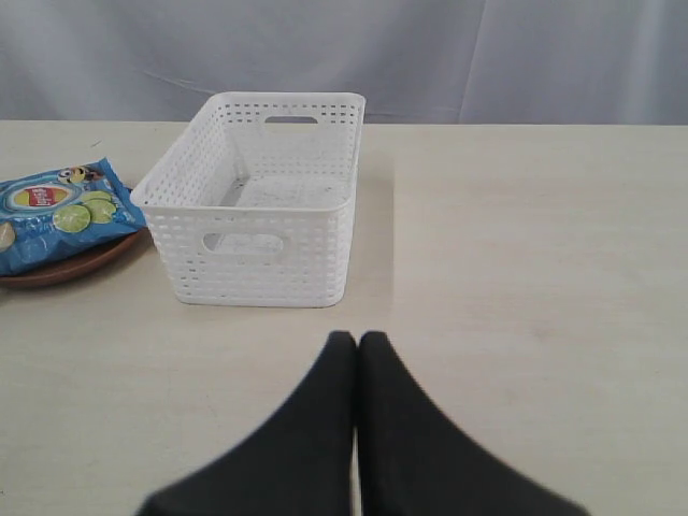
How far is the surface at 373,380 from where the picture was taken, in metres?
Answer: Close to 0.093m.
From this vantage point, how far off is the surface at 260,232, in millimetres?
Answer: 346mm from the camera.
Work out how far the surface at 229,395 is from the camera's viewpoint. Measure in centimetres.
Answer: Maybe 32.9cm.
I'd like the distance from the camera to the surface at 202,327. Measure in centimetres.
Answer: It's 37.9cm away.
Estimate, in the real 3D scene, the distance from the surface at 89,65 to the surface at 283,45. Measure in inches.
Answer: Close to 14.7in.
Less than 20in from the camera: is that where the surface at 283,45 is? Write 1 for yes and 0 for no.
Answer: 0
